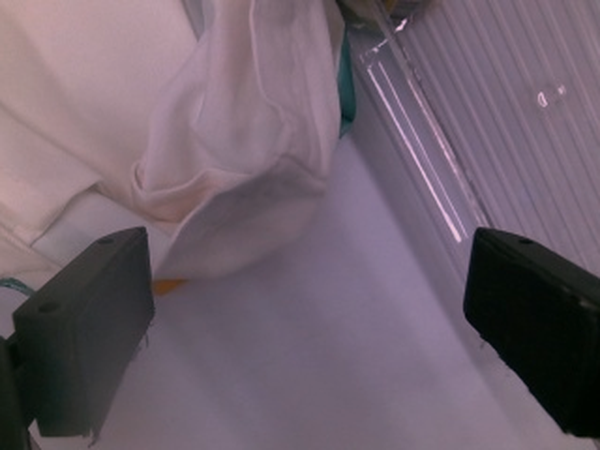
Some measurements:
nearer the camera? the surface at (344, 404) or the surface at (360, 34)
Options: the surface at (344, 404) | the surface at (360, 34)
the surface at (360, 34)
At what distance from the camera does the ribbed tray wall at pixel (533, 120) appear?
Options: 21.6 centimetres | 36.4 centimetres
21.6 centimetres
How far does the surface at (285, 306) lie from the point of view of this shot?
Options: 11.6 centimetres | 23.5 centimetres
23.5 centimetres
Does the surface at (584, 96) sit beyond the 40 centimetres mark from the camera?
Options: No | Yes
No
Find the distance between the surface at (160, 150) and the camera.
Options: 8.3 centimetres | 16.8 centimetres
16.8 centimetres
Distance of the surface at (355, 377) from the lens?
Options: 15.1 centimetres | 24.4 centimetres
24.4 centimetres
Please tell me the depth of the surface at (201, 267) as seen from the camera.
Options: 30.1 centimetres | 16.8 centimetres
16.8 centimetres
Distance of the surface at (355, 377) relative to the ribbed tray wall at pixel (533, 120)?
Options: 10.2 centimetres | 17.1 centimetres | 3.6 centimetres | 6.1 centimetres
17.1 centimetres
